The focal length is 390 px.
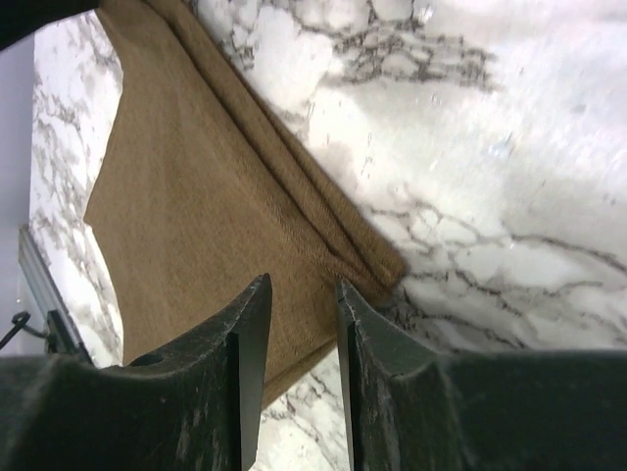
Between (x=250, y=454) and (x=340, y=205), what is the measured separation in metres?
0.095

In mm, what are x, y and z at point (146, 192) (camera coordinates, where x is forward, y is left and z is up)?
(277, 123, 33)

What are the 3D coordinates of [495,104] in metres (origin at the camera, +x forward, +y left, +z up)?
(0.119, -0.056, 0.042)

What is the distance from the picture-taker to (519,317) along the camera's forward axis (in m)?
0.120

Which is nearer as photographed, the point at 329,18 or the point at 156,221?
the point at 329,18

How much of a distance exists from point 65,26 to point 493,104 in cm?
44.1

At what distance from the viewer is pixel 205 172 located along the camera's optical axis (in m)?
0.216

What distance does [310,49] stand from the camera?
16.8cm

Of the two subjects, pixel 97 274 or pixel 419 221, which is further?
pixel 97 274

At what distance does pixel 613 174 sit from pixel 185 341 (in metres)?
0.117

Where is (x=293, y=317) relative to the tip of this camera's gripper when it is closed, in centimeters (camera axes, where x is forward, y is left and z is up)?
(2.5, 0.5, -1.6)

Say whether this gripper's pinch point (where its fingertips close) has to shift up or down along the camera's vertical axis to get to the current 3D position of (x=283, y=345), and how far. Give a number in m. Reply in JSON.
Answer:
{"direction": "down", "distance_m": 0.030}

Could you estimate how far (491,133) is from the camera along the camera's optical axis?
12.0 centimetres

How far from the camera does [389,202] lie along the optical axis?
0.484ft

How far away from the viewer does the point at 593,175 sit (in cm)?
10.4

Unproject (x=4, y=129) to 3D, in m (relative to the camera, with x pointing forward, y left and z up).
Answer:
(0.521, 0.429, 0.150)

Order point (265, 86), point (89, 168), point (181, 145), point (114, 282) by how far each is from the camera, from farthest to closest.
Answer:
1. point (89, 168)
2. point (114, 282)
3. point (181, 145)
4. point (265, 86)

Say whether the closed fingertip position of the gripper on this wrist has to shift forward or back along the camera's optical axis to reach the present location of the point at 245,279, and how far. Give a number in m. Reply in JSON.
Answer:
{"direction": "forward", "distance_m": 0.053}

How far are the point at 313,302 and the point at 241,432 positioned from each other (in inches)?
3.01

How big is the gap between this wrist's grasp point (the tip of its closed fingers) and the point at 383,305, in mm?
34

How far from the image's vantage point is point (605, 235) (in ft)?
0.338

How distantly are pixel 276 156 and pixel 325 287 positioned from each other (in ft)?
0.207

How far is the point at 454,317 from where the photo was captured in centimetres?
13.4

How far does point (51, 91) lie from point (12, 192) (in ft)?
0.751

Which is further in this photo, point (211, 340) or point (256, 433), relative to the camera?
point (256, 433)

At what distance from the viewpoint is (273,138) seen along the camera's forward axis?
0.578 feet

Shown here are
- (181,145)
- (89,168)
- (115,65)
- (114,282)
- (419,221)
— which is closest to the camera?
(419,221)
